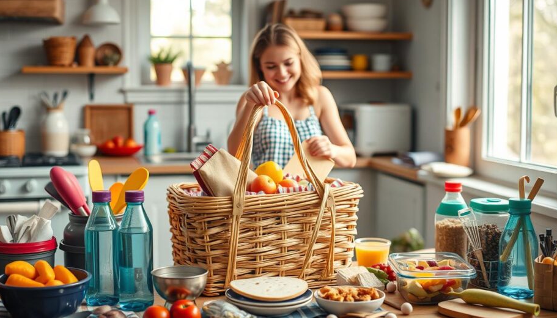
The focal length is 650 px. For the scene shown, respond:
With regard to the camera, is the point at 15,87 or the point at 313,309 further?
the point at 15,87

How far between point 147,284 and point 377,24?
307 centimetres

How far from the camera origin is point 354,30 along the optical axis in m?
4.14

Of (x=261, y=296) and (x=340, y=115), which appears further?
(x=340, y=115)

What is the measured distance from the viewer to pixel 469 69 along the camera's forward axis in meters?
3.45

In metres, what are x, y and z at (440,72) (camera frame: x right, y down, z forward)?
(0.90, -0.48, 3.61)

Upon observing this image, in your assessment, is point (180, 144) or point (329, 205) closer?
point (329, 205)

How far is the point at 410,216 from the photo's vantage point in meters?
3.48

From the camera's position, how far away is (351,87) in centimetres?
440

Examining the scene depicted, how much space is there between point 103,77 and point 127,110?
255 mm

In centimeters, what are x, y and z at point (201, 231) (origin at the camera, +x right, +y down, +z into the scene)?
(-17, 16, 145)

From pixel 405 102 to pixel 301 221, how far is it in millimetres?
2867

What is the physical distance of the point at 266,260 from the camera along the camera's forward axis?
1498mm

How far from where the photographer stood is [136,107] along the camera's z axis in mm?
4174

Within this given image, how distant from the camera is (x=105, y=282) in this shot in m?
1.42

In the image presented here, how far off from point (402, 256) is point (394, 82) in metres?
2.97

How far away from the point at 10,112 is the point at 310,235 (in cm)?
283

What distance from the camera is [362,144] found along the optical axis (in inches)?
155

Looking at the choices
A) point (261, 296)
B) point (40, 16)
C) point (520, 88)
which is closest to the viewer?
point (261, 296)

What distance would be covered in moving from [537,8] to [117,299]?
2.25 m

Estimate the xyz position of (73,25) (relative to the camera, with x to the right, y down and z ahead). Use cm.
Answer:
(-129, -84, 406)

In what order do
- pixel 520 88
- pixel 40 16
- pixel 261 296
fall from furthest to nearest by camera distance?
pixel 40 16
pixel 520 88
pixel 261 296

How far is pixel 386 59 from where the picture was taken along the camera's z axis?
13.5 ft
